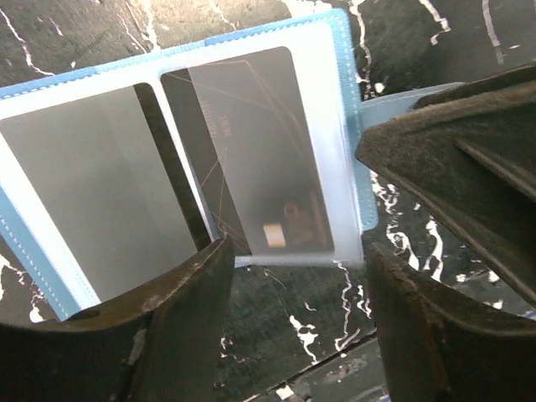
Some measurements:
Report the depth value at the grey credit card located at (x=234, y=100). (Unit: cm) Leave out the unit.
14.5
Should you shift left or right to be lined up with the grey credit card located at (x=234, y=100)?
left
